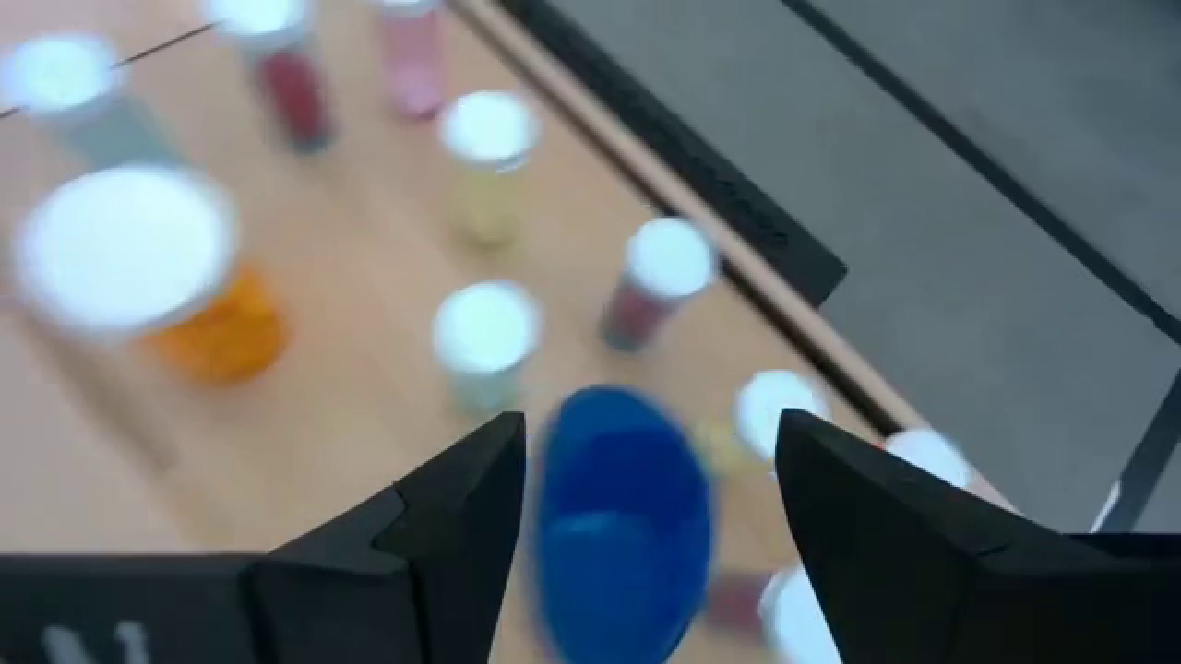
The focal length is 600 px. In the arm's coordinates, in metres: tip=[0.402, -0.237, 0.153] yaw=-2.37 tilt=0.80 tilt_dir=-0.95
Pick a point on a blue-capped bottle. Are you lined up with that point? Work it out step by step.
Blue-capped bottle: pixel (624, 517)
Where the gripper would land if lowered vertically: (632, 461)
Gap right in the picture ≈ -0.001 m
Gap up in the picture ≈ -0.011 m
Picture right, in the arm's axes = (cos(yaw), sin(yaw)) = (cos(-2.37), sin(-2.37)) = (-0.717, -0.697)
Picture up, in the arm's axes = (-sin(yaw), cos(yaw)) = (0.697, -0.717)
Move = gap right * picture right + gap up * picture up = -0.001 * (-0.717, -0.697) + (-0.011) * (0.697, -0.717) = (-0.007, 0.009) m
New position = tip + move = (0.402, -0.237) + (-0.007, 0.009) = (0.395, -0.228) m
Distance to move = sqrt((-0.007)^2 + 0.009^2) = 0.011 m
Lined up (within 0.02 m)? 0.011 < 0.02, so yes
